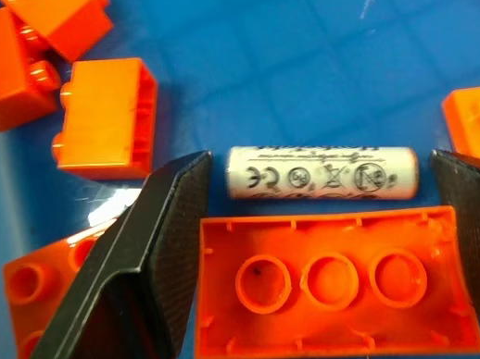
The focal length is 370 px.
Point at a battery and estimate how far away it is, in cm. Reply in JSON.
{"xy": [260, 172], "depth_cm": 9.9}
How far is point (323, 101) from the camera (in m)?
0.12
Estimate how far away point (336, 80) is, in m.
0.12
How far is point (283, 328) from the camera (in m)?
0.08
